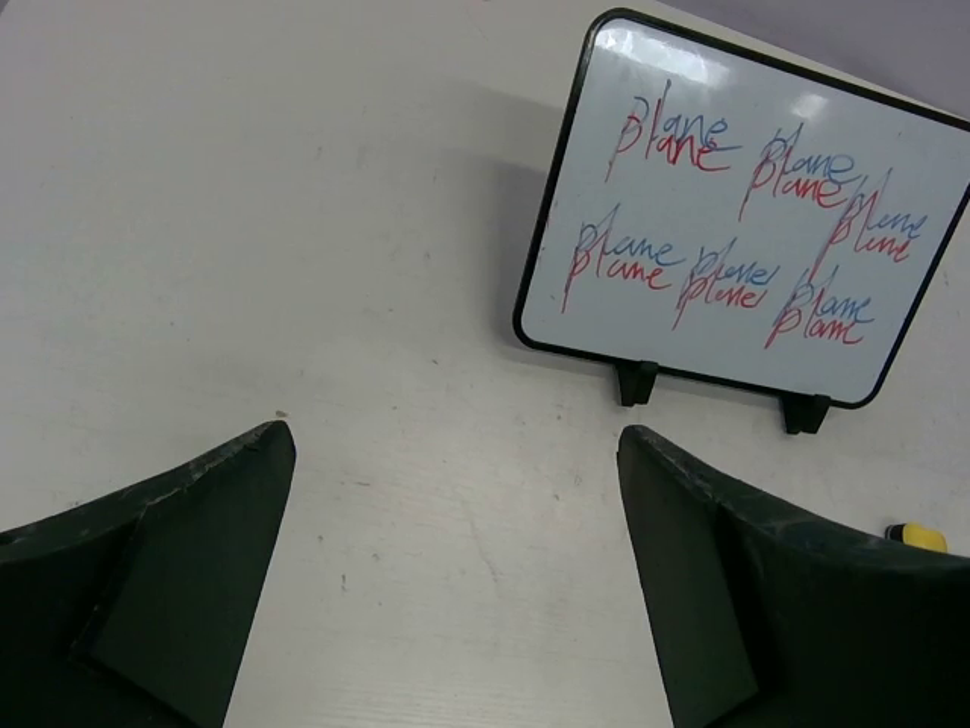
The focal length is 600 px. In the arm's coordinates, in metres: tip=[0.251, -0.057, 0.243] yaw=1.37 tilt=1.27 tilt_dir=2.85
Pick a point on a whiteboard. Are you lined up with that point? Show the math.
Whiteboard: at (749, 216)
Spot straight below the gripper: (356, 530)
Offset right in the image ≈ 0.233 m
Offset up in the image ≈ 0.200 m
Image right, in the arm's axes = (cos(yaw), sin(yaw)) = (cos(1.37), sin(1.37)) = (0.199, 0.980)
Image up, in the arm's axes = (-sin(yaw), cos(yaw)) = (-0.980, 0.199)
Move = offset right * image right + offset up * image up = 0.233 * (0.199, 0.980) + 0.200 * (-0.980, 0.199) = (-0.150, 0.268) m
Target = tip + move = (0.251, -0.057) + (-0.150, 0.268) = (0.101, 0.211) m
Length of the move = sqrt((-0.150)^2 + 0.268^2) = 0.307 m
Lined up (within 0.02 m)? 0.307 >= 0.02, so no
